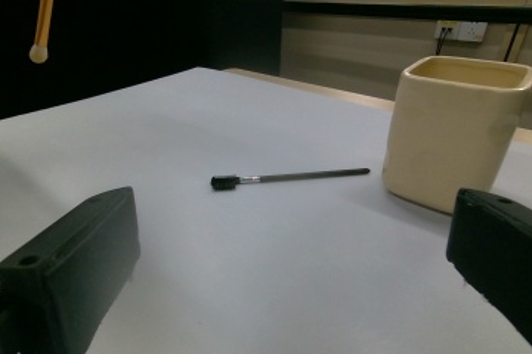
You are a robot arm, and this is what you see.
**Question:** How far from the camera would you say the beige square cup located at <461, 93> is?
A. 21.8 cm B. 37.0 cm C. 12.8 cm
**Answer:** A

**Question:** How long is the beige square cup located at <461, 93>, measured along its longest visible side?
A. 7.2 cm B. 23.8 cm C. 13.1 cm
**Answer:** C

